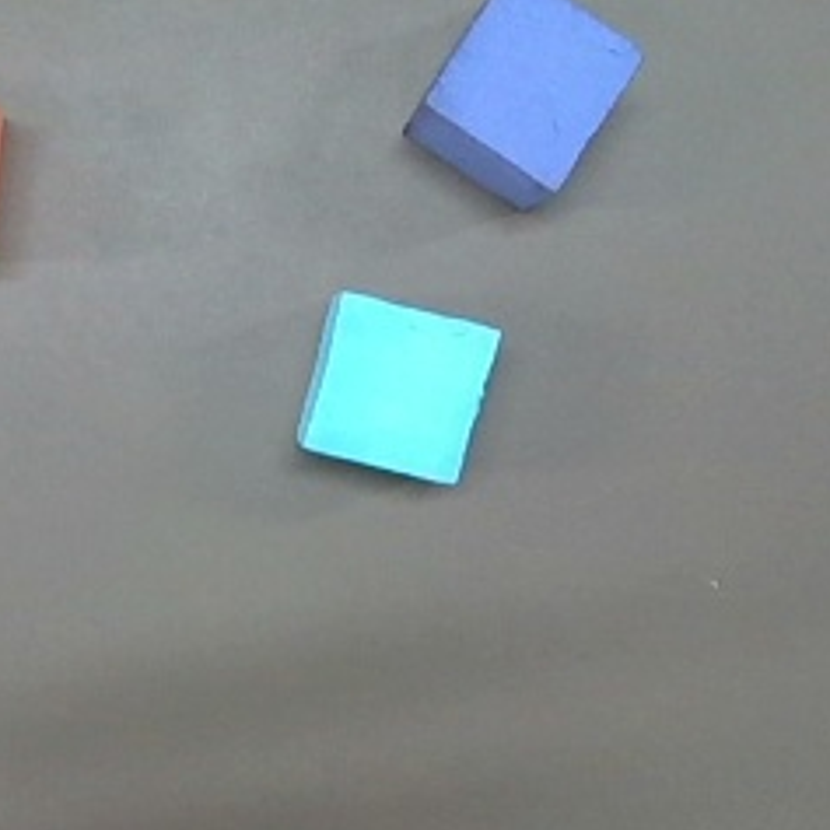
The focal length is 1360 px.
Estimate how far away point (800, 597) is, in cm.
57.3
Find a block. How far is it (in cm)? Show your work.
Location: (527, 92)
Edge pixels: (470, 175), (580, 8)
Apparent size = sqrt((580 - 470)**2 + (175 - 8)**2) = 200 px
True size ~ 7.0 cm
Distance = focal length * true size / apparent size = 1360 * 7.0 / 200 = 47.6 cm
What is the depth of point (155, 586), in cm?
56.9
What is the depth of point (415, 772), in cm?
58.3
